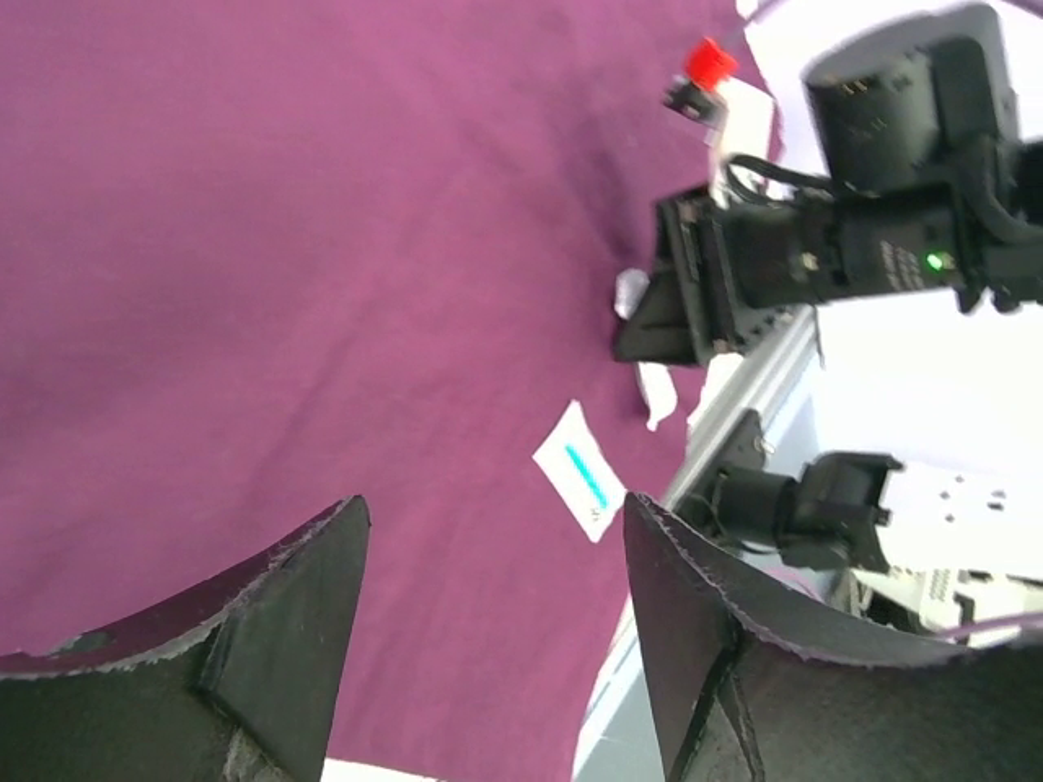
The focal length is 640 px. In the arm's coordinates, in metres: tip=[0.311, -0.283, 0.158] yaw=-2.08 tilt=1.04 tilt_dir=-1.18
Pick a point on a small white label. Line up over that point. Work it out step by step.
Small white label: pixel (571, 456)
Spot straight below the gripper: (235, 433)
Error right in the image ≈ 0.212 m
Error up in the image ≈ -0.039 m
Image right, in the arm's axes = (cos(yaw), sin(yaw)) = (cos(-2.08), sin(-2.08)) = (-0.487, -0.873)
Image up, in the arm's axes = (-sin(yaw), cos(yaw)) = (0.873, -0.487)
Move = error right · image right + error up · image up = 0.212 · (-0.487, -0.873) + (-0.039) · (0.873, -0.487) = (-0.137, -0.166) m
Target = tip + move = (0.311, -0.283) + (-0.137, -0.166) = (0.174, -0.449) m
Length of the move = √((-0.137)² + (-0.166)²) = 0.215 m
Lined up to begin with (within 0.02 m)? 0.215 ≥ 0.02, so no
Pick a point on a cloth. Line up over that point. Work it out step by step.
Cloth: pixel (320, 237)
Spot straight below the gripper: (235, 433)
Error right in the image ≈ 0.038 m
Error up in the image ≈ 0.078 m
Image right, in the arm's axes = (cos(yaw), sin(yaw)) = (cos(-2.08), sin(-2.08)) = (-0.487, -0.873)
Image up, in the arm's axes = (-sin(yaw), cos(yaw)) = (0.873, -0.487)
Move = error right · image right + error up · image up = 0.038 · (-0.487, -0.873) + 0.078 · (0.873, -0.487) = (0.050, -0.071) m
Target = tip + move = (0.311, -0.283) + (0.050, -0.071) = (0.361, -0.354) m
Length of the move = √(0.050² + (-0.071)²) = 0.087 m
Lined up to begin with (within 0.02 m)? 0.087 ≥ 0.02, so no
